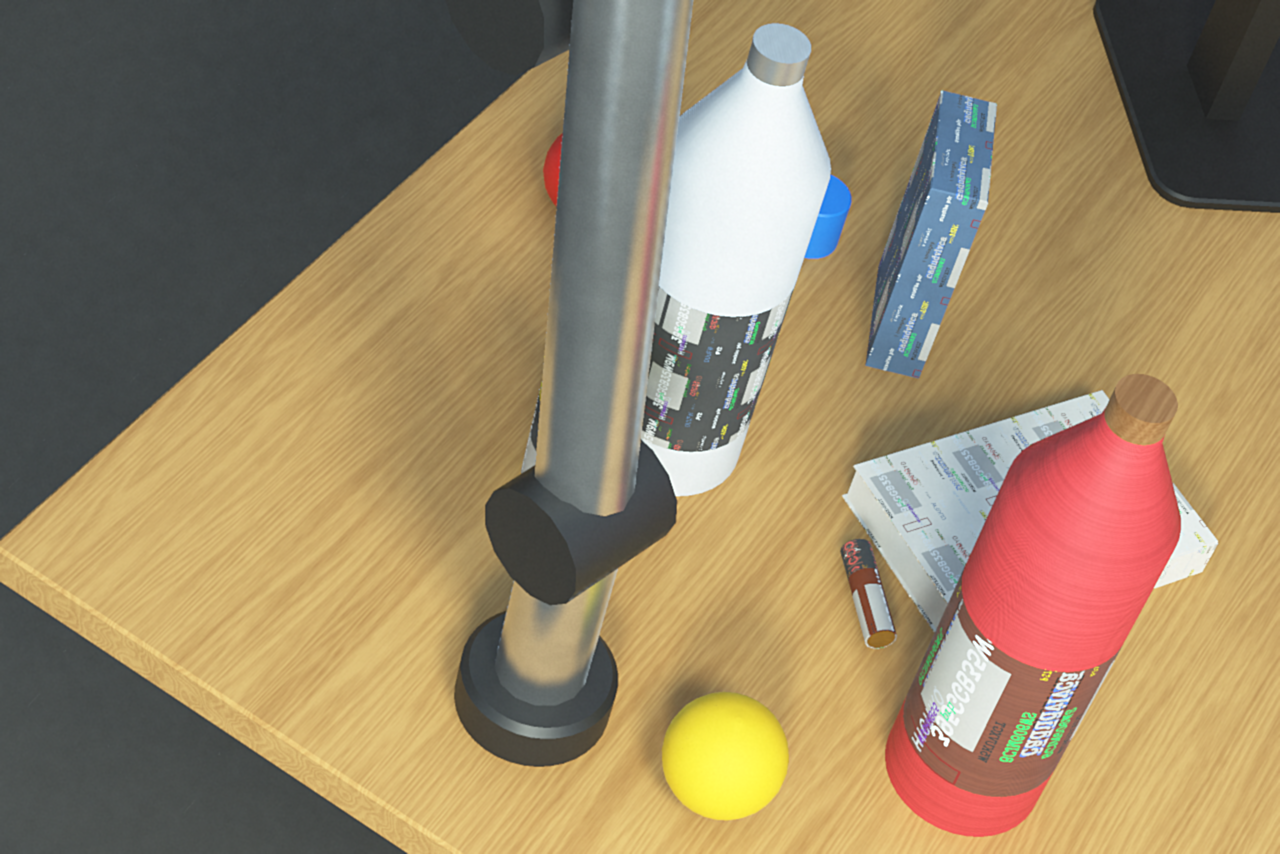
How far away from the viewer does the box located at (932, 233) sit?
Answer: 5.0 feet or so.
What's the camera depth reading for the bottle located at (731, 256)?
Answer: Its depth is about 4.5 feet.
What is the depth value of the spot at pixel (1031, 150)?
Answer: 5.8 feet or so.
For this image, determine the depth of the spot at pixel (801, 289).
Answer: Roughly 5.4 feet.
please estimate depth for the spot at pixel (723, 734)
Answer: 4.4 feet.
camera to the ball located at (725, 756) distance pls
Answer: Depth: 4.3 feet.
